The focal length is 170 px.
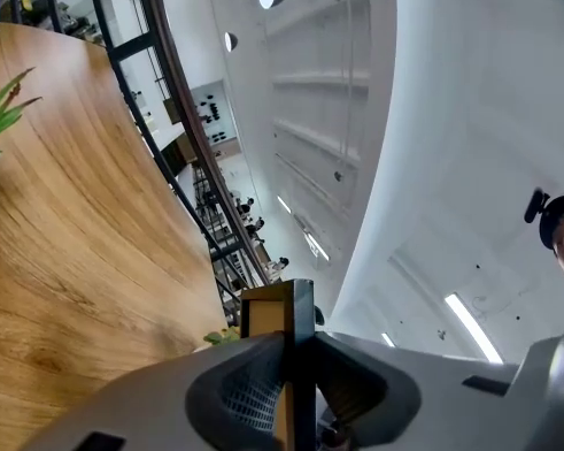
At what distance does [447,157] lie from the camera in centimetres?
152.7

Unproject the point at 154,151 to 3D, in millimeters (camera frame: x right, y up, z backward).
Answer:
(-562, 340, -665)

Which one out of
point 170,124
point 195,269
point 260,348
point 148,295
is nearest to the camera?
point 260,348

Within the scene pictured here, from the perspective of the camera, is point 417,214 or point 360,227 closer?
point 360,227

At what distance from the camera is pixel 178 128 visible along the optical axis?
12.866 ft

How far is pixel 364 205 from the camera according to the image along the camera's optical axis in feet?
5.40

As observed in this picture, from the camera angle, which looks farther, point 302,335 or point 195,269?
point 195,269

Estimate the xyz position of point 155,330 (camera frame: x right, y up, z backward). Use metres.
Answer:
(-0.239, -0.185, -0.248)

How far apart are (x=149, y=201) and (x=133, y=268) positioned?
0.26 meters

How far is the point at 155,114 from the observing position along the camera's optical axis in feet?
11.94

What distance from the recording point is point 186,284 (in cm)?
47.6

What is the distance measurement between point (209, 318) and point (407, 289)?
3.86 meters

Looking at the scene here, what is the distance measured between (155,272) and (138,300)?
0.11 meters

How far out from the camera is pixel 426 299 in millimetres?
2494

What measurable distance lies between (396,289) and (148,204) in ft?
14.06

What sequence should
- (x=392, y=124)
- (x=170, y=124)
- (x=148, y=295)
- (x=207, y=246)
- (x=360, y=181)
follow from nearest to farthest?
(x=148, y=295)
(x=207, y=246)
(x=392, y=124)
(x=360, y=181)
(x=170, y=124)

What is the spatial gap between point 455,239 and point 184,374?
303.6cm

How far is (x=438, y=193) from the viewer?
1865mm

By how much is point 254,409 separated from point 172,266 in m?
0.49

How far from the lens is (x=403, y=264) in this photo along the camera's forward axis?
2.90 m

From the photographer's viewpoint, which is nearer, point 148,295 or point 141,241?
point 148,295

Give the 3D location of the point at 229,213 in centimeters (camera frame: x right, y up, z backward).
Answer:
(-32.2, 7.7, -105.0)

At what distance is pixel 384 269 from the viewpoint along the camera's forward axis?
3415 mm
